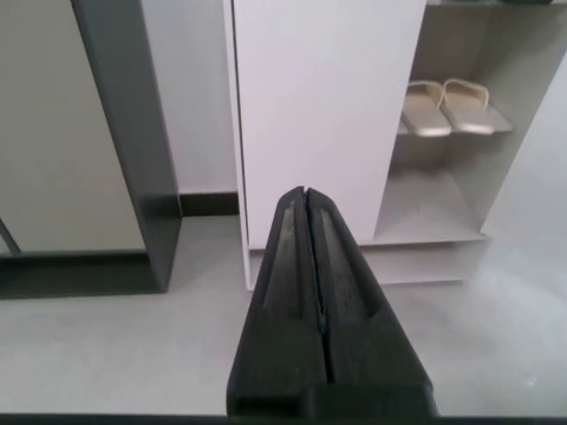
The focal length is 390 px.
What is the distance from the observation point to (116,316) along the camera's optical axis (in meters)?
0.740

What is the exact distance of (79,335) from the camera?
0.710 metres

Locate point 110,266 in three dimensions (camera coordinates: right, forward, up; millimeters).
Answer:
(-357, 793, -111)

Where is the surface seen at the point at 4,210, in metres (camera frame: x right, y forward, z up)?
(-0.446, 0.610, 0.003)

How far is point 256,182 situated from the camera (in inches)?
23.94

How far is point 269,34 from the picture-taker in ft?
1.536

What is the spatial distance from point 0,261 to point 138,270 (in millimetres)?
297

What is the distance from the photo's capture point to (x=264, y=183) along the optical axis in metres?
0.612

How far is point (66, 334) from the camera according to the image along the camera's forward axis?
711 mm

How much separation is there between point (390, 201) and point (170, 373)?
20.82 inches

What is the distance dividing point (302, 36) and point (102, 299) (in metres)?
0.618

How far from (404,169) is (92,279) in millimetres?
695

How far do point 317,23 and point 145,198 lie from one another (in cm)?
39.1

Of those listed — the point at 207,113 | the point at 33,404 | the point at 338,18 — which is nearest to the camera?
the point at 338,18

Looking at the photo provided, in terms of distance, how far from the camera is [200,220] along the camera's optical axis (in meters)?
0.940

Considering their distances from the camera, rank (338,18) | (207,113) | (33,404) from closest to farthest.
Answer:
(338,18), (33,404), (207,113)

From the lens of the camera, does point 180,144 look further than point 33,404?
Yes

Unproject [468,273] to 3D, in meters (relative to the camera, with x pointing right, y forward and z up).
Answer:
(0.374, 0.803, -0.124)

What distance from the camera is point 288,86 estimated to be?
514mm

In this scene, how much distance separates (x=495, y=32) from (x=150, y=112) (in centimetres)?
62.2

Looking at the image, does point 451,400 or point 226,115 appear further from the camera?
point 226,115

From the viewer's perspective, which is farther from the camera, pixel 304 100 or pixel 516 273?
pixel 516 273

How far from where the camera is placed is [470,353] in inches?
28.32
